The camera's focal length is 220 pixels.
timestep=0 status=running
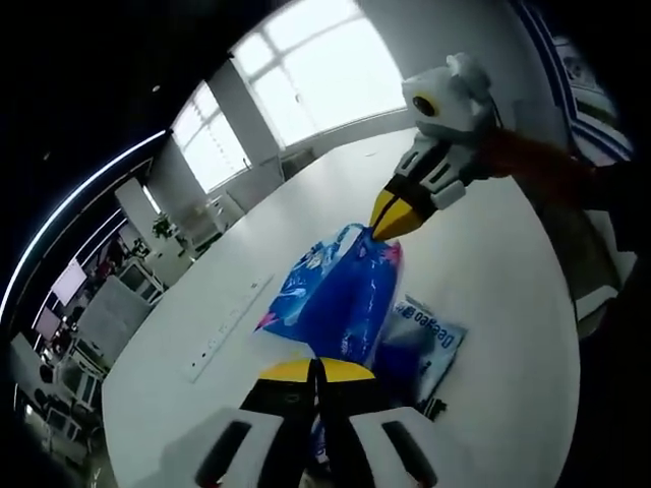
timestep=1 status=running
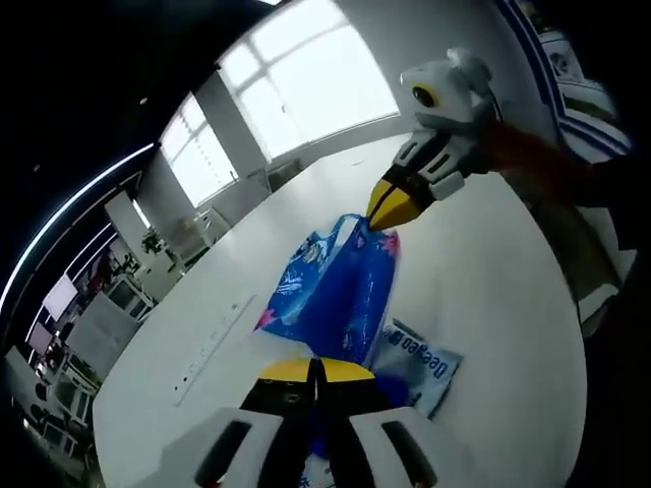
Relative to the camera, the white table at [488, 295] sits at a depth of twenty-one centimetres.
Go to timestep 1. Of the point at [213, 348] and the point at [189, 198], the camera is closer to the point at [213, 348].
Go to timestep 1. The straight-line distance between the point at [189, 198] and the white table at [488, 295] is four hundred seventy-nine centimetres.
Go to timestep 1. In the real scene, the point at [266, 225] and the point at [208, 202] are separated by three hundred forty-five centimetres, point to point.
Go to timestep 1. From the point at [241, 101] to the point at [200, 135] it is one hundred seven centimetres.
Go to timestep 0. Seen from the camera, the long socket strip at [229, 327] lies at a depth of forty centimetres.
